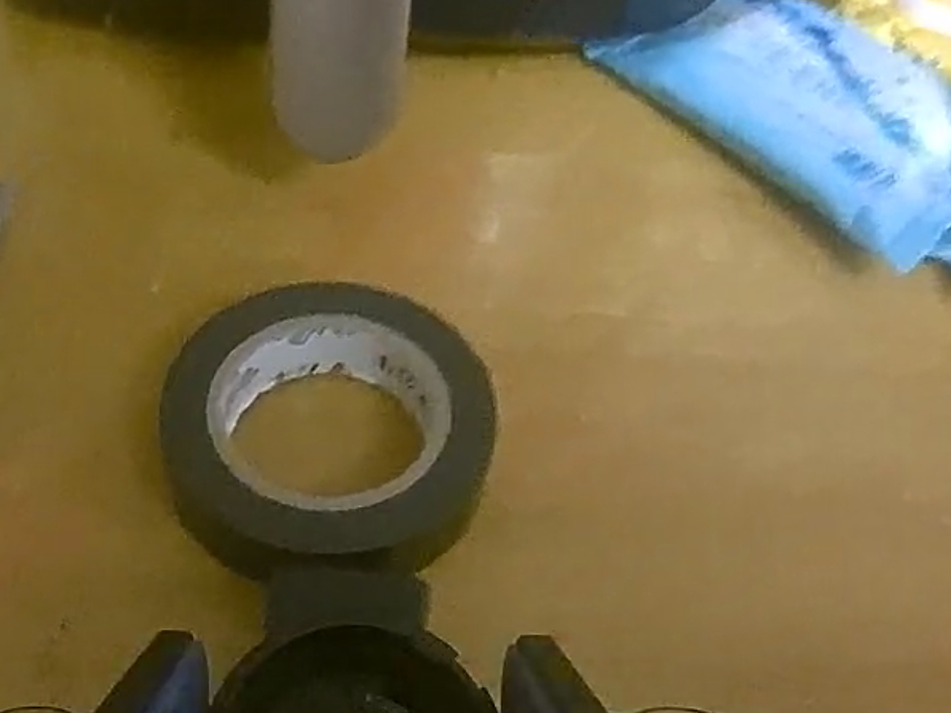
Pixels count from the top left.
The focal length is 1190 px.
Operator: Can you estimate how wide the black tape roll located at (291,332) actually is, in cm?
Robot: approximately 7.1 cm
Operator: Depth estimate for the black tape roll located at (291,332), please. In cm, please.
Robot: approximately 26.8 cm
